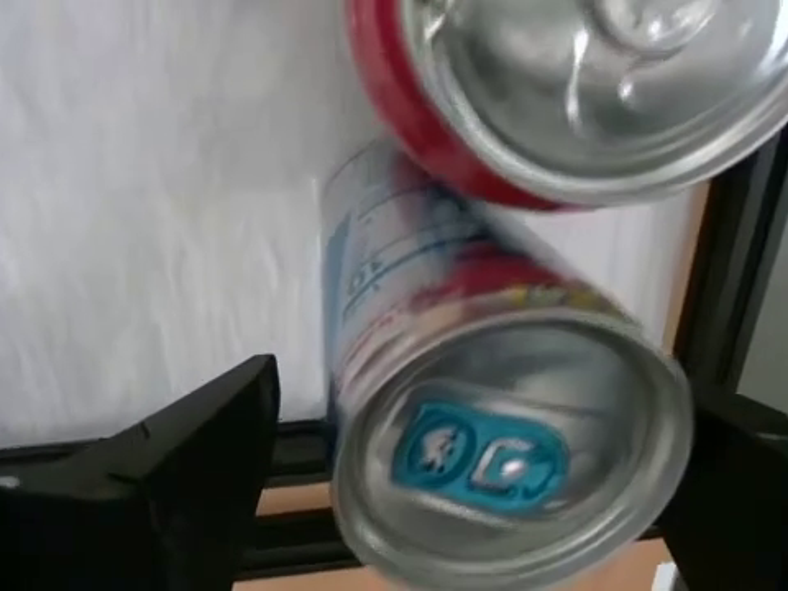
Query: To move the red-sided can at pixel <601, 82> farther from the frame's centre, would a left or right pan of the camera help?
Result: Left.
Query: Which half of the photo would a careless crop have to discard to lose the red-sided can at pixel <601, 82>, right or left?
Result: Right.
